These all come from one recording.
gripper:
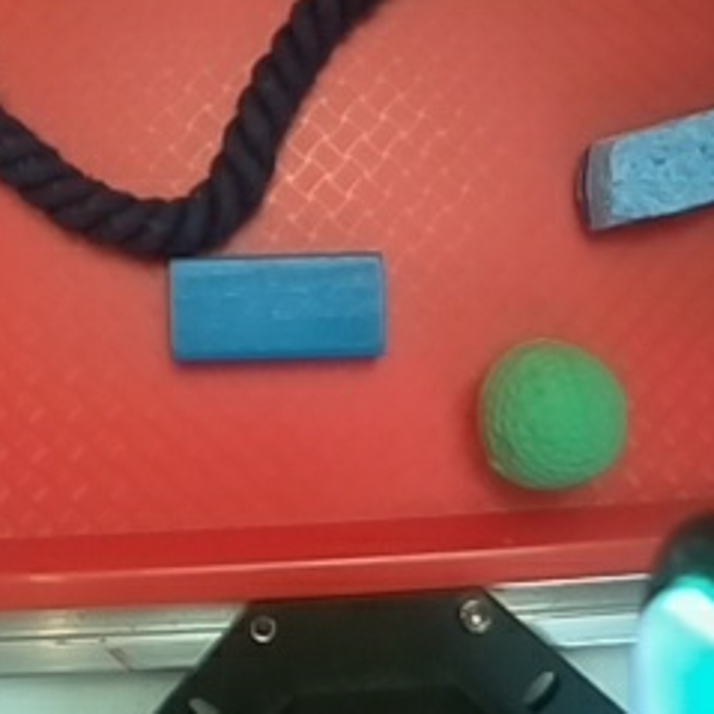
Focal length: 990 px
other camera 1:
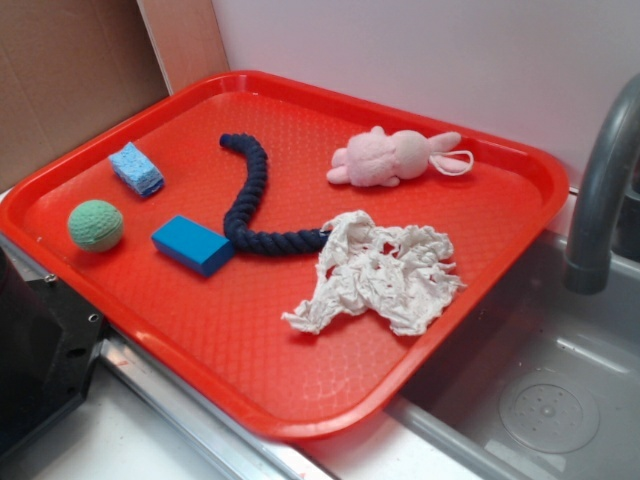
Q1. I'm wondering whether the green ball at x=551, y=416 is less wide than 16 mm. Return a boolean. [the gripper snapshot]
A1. false

